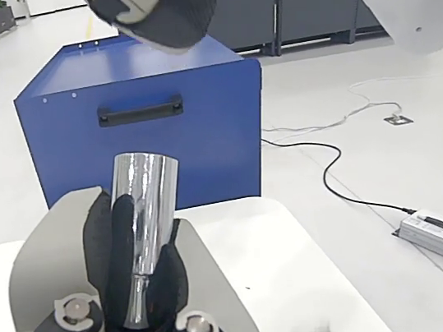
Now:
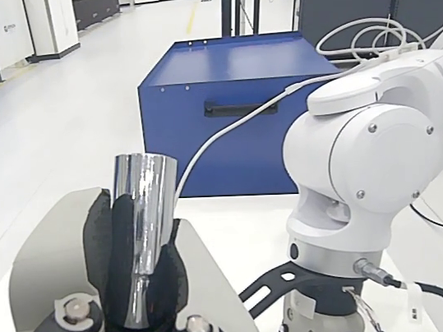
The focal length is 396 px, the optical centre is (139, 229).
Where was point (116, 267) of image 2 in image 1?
moved
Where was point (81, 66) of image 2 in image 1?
out of view
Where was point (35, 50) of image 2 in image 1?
out of view
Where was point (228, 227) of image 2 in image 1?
hidden
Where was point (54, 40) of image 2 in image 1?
out of view
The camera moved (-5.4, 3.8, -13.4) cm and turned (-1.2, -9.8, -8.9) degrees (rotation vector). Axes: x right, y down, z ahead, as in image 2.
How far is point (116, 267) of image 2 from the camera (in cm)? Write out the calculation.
Match in image 1: it moved, so can't triangulate
Depth ≈ 12.2 cm
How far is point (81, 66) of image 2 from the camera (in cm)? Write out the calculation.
Match in image 1: out of view, so can't triangulate
Depth ≈ 565.7 cm
